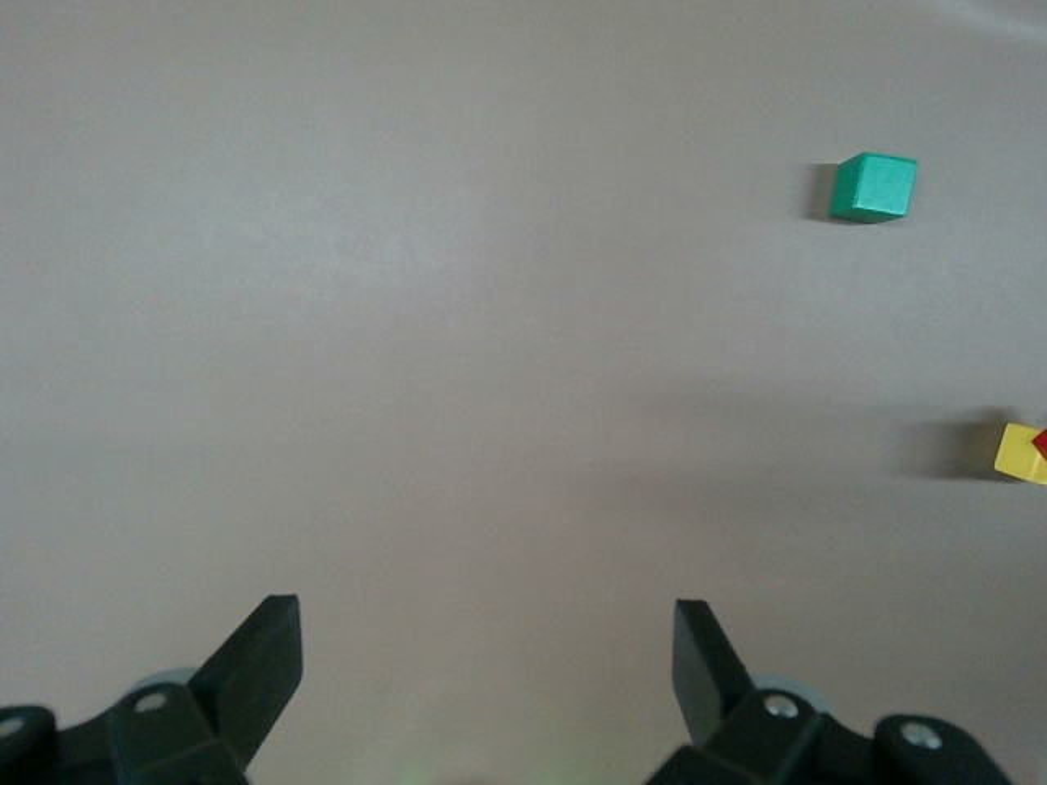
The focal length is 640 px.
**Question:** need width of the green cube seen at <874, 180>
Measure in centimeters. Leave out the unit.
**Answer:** 6.4

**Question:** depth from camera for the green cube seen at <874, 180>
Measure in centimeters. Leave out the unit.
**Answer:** 56.3

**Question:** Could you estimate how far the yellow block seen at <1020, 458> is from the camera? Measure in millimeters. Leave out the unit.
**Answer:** 613

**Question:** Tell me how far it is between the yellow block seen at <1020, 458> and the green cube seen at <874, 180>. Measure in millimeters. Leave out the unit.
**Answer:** 310

